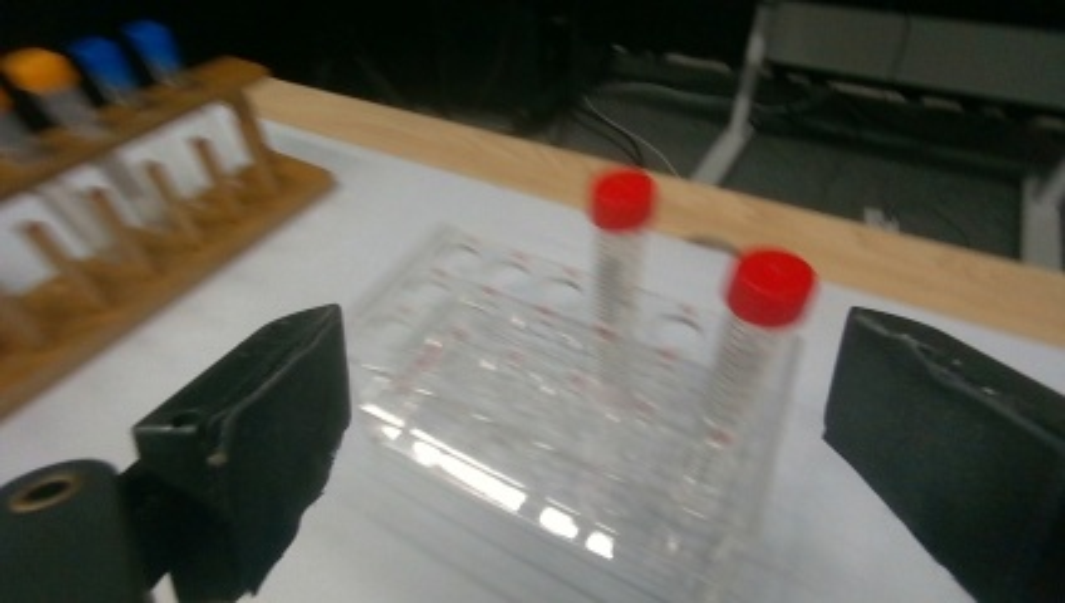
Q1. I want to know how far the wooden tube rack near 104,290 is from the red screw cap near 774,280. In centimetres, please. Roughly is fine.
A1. 35 cm

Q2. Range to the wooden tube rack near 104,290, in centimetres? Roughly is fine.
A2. 31 cm

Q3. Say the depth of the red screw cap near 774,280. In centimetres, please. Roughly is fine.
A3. 14 cm

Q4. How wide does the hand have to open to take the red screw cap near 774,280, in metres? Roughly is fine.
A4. 0.02 m

